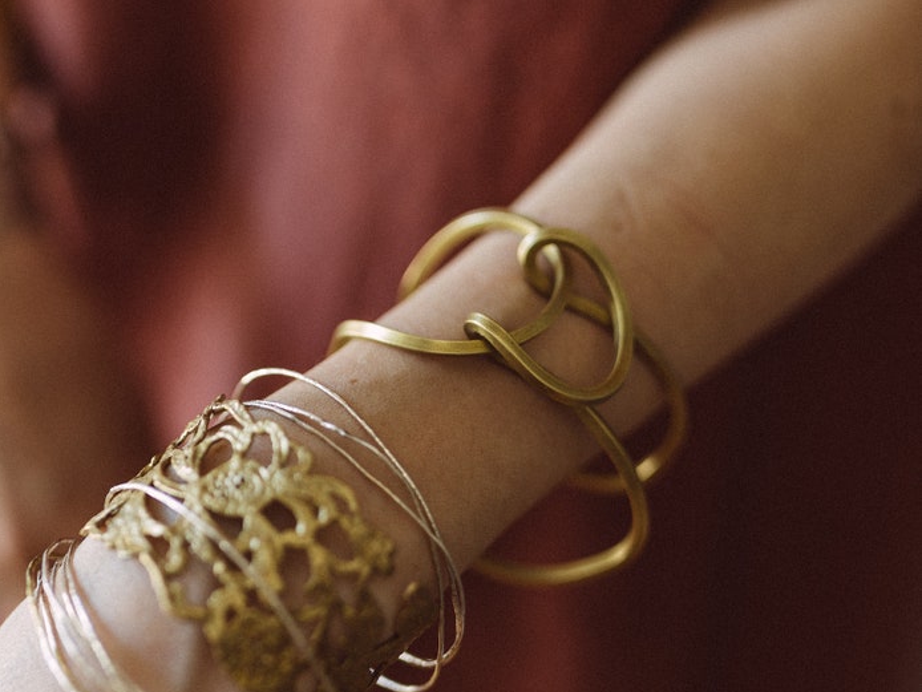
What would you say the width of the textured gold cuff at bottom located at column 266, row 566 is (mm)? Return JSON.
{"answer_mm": 36}
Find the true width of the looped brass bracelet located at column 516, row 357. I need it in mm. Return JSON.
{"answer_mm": 74}
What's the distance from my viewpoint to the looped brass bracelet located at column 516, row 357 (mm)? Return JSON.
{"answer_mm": 314}
